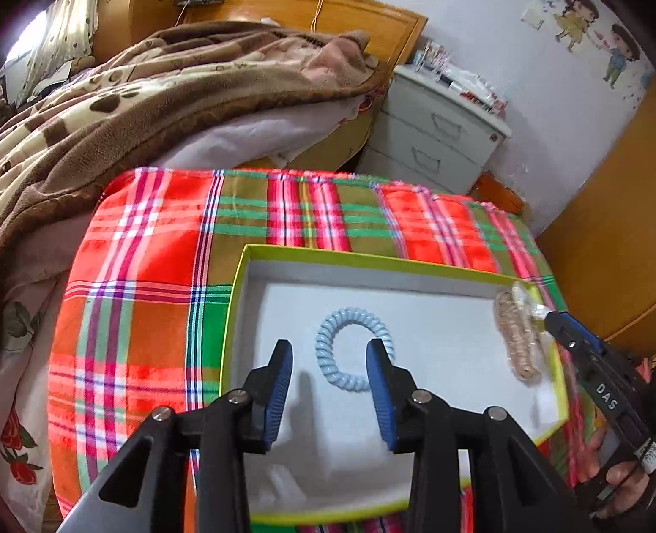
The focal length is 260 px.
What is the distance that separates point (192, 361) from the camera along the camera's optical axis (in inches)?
5.17

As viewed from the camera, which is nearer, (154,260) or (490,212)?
(154,260)

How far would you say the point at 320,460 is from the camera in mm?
116

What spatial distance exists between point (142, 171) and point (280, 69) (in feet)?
1.30

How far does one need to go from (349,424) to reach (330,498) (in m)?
0.05

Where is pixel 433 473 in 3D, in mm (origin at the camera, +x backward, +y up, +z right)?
(-44, -49, 26)

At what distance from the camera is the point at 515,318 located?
7.28 inches

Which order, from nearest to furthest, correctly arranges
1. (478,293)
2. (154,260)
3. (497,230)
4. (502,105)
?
(154,260) → (478,293) → (497,230) → (502,105)

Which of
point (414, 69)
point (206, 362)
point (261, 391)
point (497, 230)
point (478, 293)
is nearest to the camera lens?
point (261, 391)

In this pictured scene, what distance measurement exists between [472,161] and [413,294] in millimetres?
720

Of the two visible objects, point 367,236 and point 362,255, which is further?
point 367,236

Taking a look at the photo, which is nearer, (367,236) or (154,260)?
(154,260)

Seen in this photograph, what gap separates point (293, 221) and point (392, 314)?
10.7 cm

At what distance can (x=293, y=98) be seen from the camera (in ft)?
1.28

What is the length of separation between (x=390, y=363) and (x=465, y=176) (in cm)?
83.4

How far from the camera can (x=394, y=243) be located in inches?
8.69

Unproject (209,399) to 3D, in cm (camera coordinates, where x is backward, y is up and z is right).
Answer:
(-12.2, -7.4, -6.7)

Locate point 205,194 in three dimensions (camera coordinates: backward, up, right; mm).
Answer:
(-200, 63, -105)

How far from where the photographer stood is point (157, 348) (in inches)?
5.02

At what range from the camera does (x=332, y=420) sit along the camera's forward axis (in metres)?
0.13

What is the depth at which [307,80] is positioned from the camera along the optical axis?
44.0 centimetres

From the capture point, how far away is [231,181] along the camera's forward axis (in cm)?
21.6

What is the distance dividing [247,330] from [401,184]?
23.0 cm
